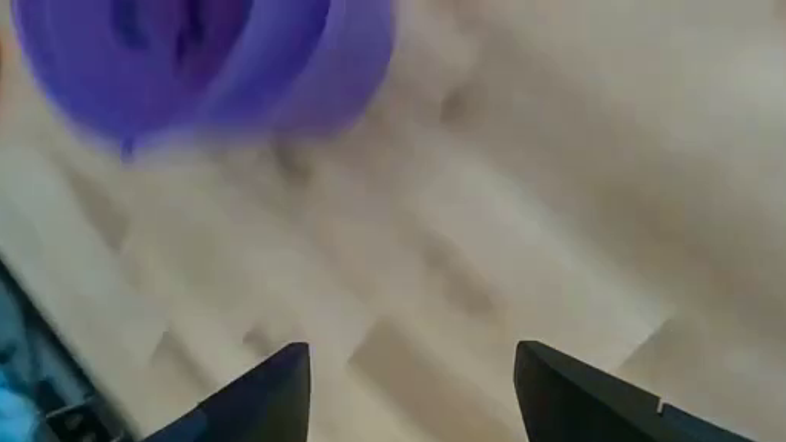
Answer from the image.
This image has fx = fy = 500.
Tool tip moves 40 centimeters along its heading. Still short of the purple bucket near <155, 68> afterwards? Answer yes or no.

No

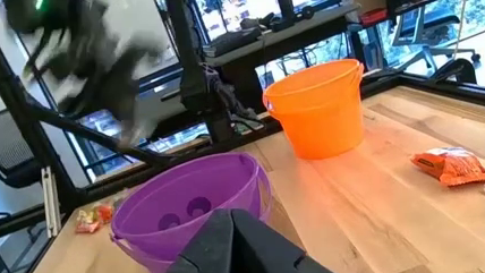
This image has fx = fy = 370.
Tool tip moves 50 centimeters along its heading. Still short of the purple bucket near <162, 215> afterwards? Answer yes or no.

No

